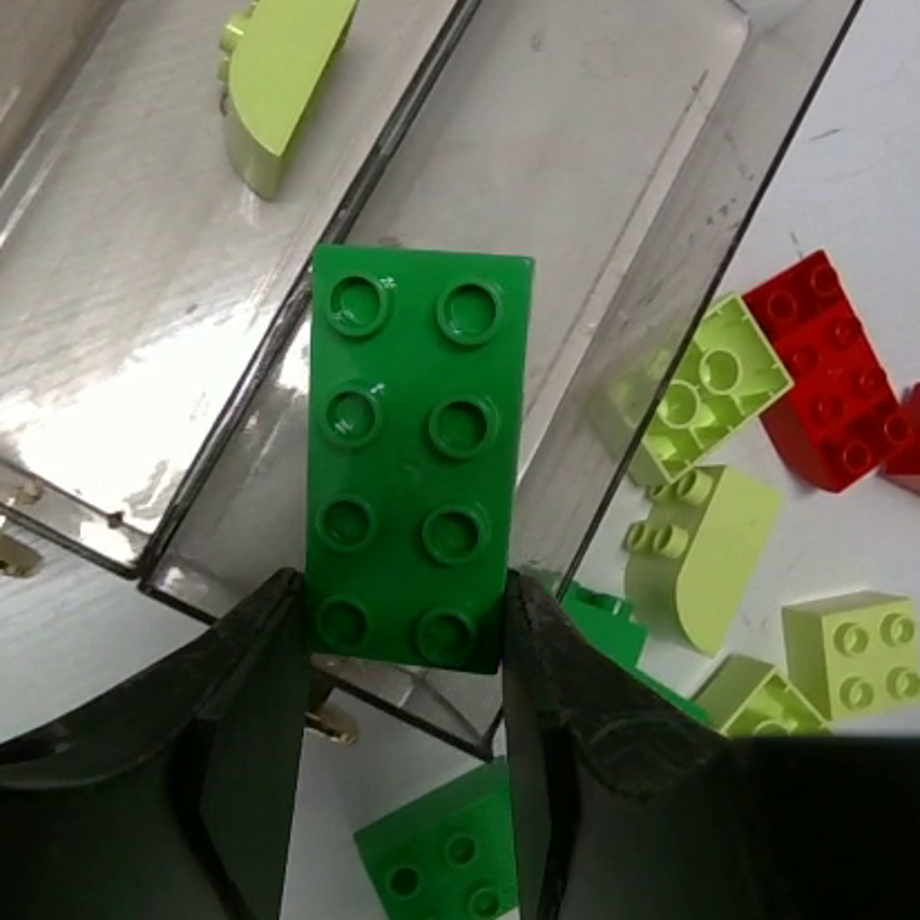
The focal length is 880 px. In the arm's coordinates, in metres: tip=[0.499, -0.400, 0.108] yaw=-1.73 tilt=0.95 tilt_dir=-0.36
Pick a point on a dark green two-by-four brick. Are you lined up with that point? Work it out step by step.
Dark green two-by-four brick: pixel (418, 454)
Where the gripper would land, going straight down: (407, 593)
Error right in the picture ≈ -0.003 m
Error up in the picture ≈ 0.022 m
Picture right, in the arm's axes = (cos(yaw), sin(yaw)) = (cos(-1.73), sin(-1.73)) = (-0.159, -0.987)
Picture up, in the arm's axes = (-sin(yaw), cos(yaw)) = (0.987, -0.159)
Move = error right × picture right + error up × picture up = -0.003 × (-0.159, -0.987) + 0.022 × (0.987, -0.159) = (0.022, -0.001) m
New position = tip + move = (0.499, -0.400) + (0.022, -0.001) = (0.521, -0.401) m
Length of the move = √(0.022² + (-0.001)²) = 0.022 m
Lined up (within 0.02 m)? 0.022 ≥ 0.02, so no
